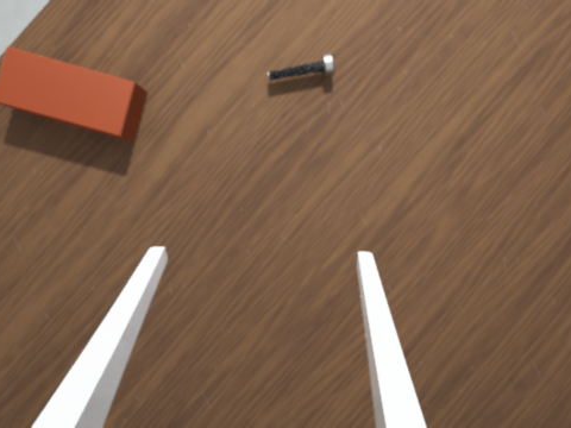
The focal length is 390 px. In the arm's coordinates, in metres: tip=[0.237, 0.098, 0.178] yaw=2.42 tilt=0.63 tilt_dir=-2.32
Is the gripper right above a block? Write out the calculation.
Block: pixel (69, 94)
Where the gripper would land if it went straight down: (280, 229)
Error right in the image ≈ -0.142 m
Error up in the image ≈ 0.087 m
Image right, in the arm's axes = (cos(yaw), sin(yaw)) = (cos(2.42), sin(2.42)) = (-0.751, 0.661)
Image up, in the arm's axes = (-sin(yaw), cos(yaw)) = (-0.661, -0.751)
Move = error right * image right + error up * image up = -0.142 * (-0.751, 0.661) + 0.087 * (-0.661, -0.751) = (0.049, -0.159) m
Target = tip + move = (0.237, 0.098) + (0.049, -0.159) = (0.286, -0.061) m
Length of the move = sqrt(0.049^2 + (-0.159)^2) = 0.166 m
Lined up (within 0.02 m)? 0.166 >= 0.02, so no
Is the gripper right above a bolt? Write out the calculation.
Bolt: pixel (306, 69)
Where the gripper would land if it went straight down: (280, 229)
Error right in the image ≈ 0.014 m
Error up in the image ≈ 0.115 m
Image right, in the arm's axes = (cos(yaw), sin(yaw)) = (cos(2.42), sin(2.42)) = (-0.751, 0.661)
Image up, in the arm's axes = (-sin(yaw), cos(yaw)) = (-0.661, -0.751)
Move = error right * image right + error up * image up = 0.014 * (-0.751, 0.661) + 0.115 * (-0.661, -0.751) = (-0.087, -0.077) m
Target = tip + move = (0.237, 0.098) + (-0.087, -0.077) = (0.150, 0.021) m
Length of the move = sqrt((-0.087)^2 + (-0.077)^2) = 0.116 m
Lined up (within 0.02 m)? 0.116 >= 0.02, so no
